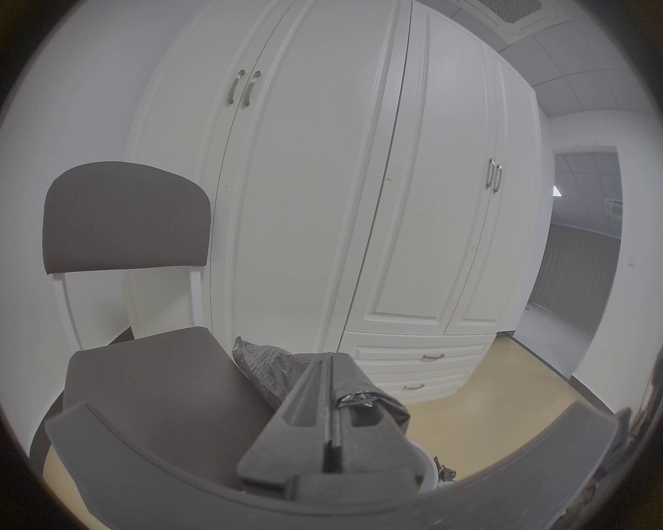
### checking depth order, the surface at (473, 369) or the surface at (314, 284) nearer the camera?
The surface at (314, 284).

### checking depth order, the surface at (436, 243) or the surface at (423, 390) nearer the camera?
The surface at (436, 243).

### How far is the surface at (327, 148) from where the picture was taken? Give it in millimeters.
378 mm.

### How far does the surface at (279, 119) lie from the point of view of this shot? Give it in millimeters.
345 mm.

